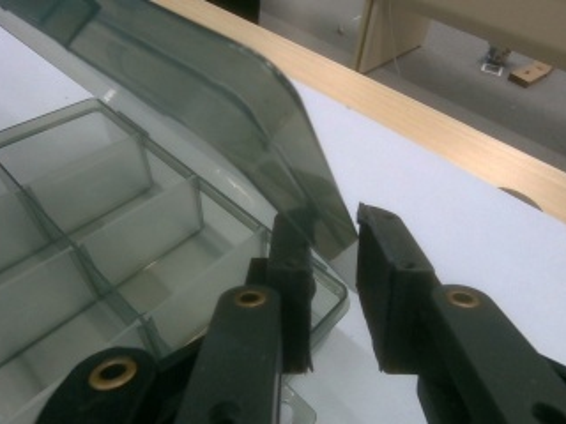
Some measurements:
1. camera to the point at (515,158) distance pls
33.4 cm
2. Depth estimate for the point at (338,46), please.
200.0 cm
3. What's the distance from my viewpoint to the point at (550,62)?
125.2 cm
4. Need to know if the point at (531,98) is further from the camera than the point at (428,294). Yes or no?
yes
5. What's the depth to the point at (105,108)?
23.7 cm
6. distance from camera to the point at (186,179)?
19.0 cm
